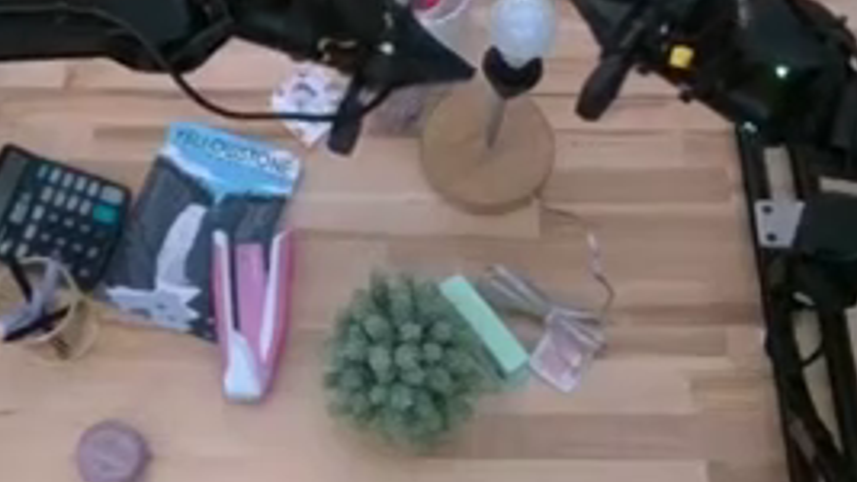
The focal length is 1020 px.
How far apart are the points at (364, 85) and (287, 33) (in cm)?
7.4
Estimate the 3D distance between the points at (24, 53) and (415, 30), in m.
0.300
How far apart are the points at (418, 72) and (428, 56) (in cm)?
2.4
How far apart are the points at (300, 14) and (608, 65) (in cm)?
24.3
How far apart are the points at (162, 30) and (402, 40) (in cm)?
19.2
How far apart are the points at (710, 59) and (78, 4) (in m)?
0.485
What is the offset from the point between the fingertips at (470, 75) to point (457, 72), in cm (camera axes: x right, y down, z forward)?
-1.1, -0.2, -0.8
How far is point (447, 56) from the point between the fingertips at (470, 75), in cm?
2.6
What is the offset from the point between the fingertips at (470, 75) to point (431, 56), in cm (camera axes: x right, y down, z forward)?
-3.2, -1.5, -0.4
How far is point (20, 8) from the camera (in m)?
0.736
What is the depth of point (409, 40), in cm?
81.9
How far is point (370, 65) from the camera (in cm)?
80.5
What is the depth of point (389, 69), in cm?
79.7
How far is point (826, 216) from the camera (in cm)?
92.7
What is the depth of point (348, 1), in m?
0.754
